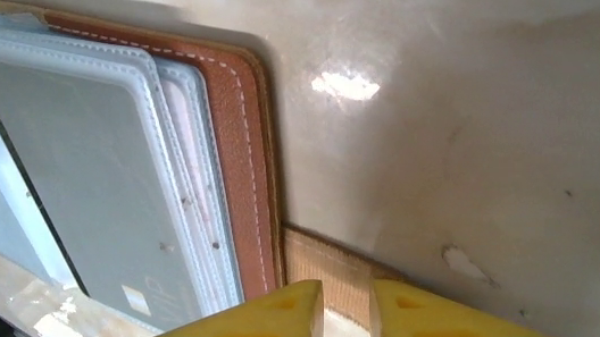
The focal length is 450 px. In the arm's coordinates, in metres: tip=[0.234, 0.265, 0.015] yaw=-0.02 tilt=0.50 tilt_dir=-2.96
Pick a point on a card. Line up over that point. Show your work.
Card: at (84, 174)
Spot straight below the gripper: (358, 283)
Gap right in the picture ≈ -0.069 m
Gap up in the picture ≈ 0.013 m
Picture right, in the arm's axes = (cos(yaw), sin(yaw)) = (cos(-0.02), sin(-0.02)) = (1.000, -0.020)
Picture up, in the arm's axes = (-sin(yaw), cos(yaw)) = (0.020, 1.000)
Move = gap right × picture right + gap up × picture up = -0.069 × (1.000, -0.020) + 0.013 × (0.020, 1.000) = (-0.069, 0.014) m
Target = tip + move = (0.234, 0.265) + (-0.069, 0.014) = (0.165, 0.279) m
Length of the move = √((-0.069)² + 0.014²) = 0.070 m
Lined up before the move (within 0.02 m)? 0.070 ≥ 0.02, so no
